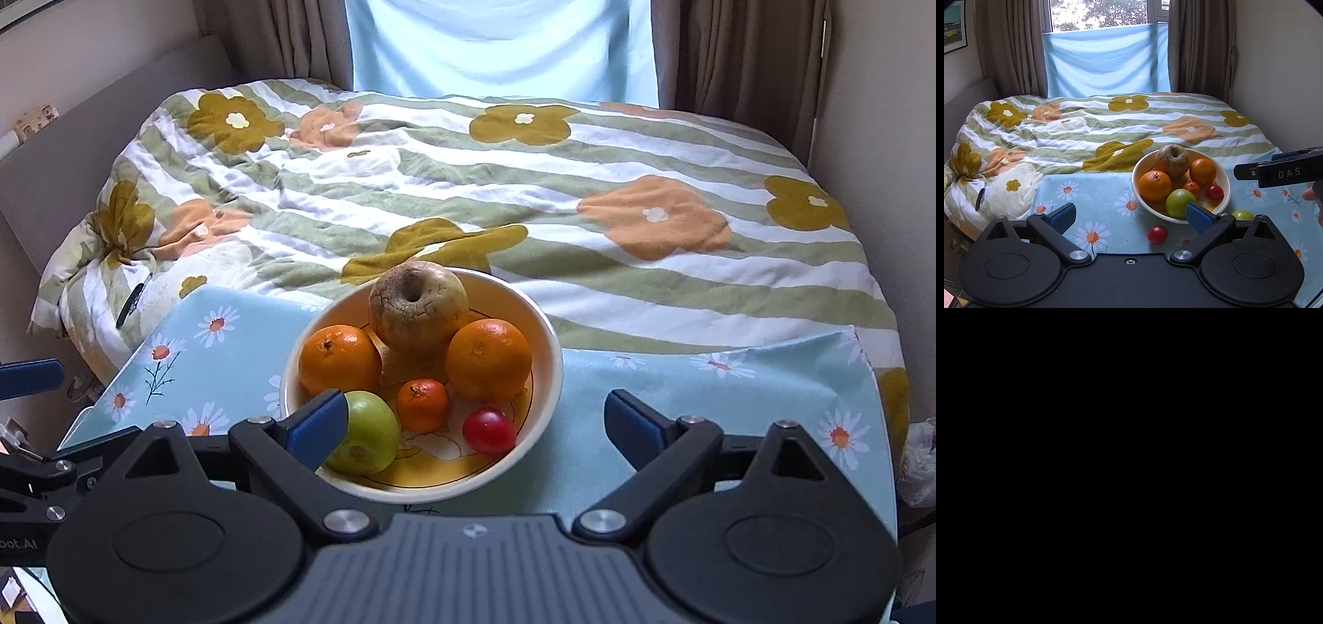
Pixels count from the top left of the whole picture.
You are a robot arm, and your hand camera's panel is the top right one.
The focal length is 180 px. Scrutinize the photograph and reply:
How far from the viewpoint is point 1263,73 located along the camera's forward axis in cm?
81.3

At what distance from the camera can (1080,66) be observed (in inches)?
53.38

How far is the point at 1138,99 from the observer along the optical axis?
113.1cm

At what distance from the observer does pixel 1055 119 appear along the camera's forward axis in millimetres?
1056

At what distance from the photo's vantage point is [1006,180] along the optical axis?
2.027 ft

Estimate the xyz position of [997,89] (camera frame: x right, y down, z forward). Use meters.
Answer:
(-1.234, -0.697, 1.182)

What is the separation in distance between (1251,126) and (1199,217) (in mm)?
993

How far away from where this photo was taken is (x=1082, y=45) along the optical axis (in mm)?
1236

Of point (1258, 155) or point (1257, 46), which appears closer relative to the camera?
point (1258, 155)

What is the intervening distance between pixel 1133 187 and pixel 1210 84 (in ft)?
4.71

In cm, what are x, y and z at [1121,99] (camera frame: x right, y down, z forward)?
(-6.0, -44.6, 115.4)

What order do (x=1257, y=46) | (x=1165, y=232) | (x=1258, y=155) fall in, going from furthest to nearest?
(x=1257, y=46), (x=1258, y=155), (x=1165, y=232)

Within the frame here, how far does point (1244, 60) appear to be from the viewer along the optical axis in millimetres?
967

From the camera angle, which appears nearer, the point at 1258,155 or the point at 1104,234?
the point at 1104,234

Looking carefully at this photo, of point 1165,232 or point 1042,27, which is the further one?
point 1042,27

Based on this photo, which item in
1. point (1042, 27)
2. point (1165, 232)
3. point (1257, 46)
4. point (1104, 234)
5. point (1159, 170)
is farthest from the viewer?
point (1042, 27)

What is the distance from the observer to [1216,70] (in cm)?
123.8

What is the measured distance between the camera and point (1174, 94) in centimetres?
119.6

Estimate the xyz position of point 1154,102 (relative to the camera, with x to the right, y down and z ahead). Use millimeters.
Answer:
(154, -406, 1102)

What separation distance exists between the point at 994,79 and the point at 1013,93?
0.853 feet

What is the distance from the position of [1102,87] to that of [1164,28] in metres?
0.78

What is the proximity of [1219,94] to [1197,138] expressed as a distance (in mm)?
896

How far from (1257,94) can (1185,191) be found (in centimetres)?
117.3
